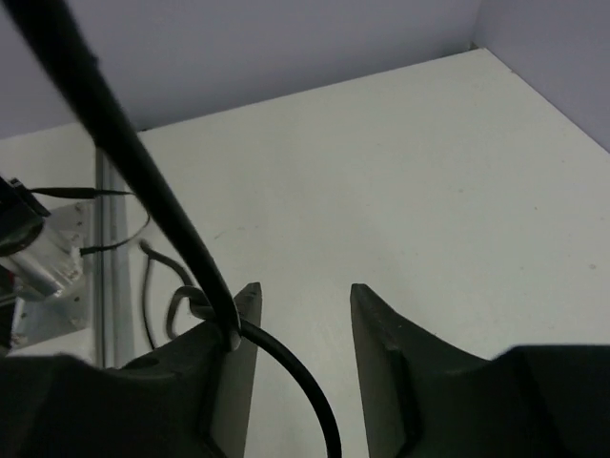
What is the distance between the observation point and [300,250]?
47.7cm

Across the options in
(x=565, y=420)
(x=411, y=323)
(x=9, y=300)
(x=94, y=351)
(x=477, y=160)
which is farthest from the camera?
(x=477, y=160)

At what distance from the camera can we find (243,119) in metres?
0.633

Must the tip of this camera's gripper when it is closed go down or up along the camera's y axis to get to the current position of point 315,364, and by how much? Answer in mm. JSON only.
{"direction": "down", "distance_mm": 116}

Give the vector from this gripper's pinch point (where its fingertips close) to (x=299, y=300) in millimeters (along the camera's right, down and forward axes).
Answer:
(-10, 56, 287)

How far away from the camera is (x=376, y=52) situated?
2.327ft

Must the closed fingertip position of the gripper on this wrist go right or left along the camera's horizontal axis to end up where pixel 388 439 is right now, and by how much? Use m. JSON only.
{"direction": "right", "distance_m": 0.020}

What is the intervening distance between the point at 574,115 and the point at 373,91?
0.326m

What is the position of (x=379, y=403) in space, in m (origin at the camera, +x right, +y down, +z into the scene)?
(0.017, 0.042, 0.092)

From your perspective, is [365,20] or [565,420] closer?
[565,420]

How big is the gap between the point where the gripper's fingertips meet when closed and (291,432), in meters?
0.267

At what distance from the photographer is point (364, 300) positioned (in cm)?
12.1

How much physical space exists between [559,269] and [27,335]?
2.027 feet

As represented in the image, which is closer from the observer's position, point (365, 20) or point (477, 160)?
point (477, 160)

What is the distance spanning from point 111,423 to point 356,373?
1.215ft

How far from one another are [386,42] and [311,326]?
560 millimetres

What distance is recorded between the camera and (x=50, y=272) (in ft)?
1.401

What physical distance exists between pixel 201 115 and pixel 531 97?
0.581 metres

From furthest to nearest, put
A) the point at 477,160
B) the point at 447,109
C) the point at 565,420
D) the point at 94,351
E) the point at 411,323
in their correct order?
the point at 447,109, the point at 477,160, the point at 94,351, the point at 411,323, the point at 565,420

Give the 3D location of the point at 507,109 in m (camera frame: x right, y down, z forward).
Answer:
(0.329, -0.203, 0.618)

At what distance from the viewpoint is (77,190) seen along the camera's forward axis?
0.520 metres

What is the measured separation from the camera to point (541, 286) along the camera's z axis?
433 millimetres

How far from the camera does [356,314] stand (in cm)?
13.1

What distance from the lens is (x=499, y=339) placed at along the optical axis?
1.313 feet

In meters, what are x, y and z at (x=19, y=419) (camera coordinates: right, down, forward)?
(-0.024, 0.016, 0.031)

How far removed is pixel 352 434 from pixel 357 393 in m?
0.038

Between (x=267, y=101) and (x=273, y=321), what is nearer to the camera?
(x=273, y=321)
